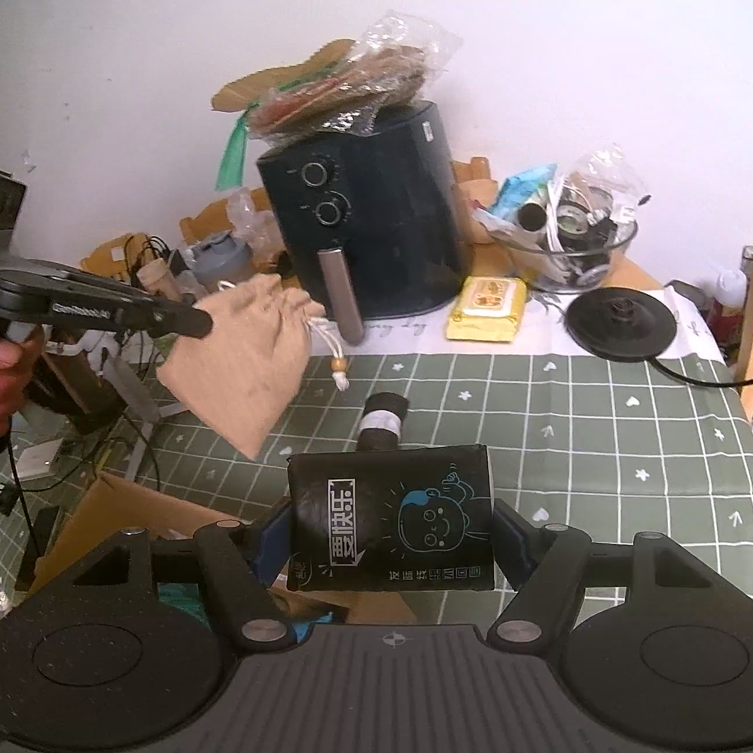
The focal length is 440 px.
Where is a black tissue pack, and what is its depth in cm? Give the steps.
Pixel: (391, 518)
Edge pixels: (389, 450), (391, 591)
Size in pixels = sqrt((391 - 389)^2 + (591 - 450)^2) = 141 px
Actual size ≈ 4.3 cm
Depth = focal length * actual size / size in pixels = 440 * 4.3 / 141 = 13.4 cm
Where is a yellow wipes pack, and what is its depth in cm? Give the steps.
Pixel: (488, 307)
Edge pixels: (453, 307), (524, 311)
Size in pixels = sqrt((524 - 453)^2 + (311 - 307)^2) = 71 px
Actual size ≈ 9.2 cm
Depth = focal length * actual size / size in pixels = 440 * 9.2 / 71 = 57.0 cm
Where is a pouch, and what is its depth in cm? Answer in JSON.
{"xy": [242, 361], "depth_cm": 27.0}
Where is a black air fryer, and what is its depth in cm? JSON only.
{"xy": [365, 214], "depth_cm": 50.4}
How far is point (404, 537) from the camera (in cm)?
12.3
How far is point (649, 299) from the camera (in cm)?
50.4
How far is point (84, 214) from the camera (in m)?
1.130
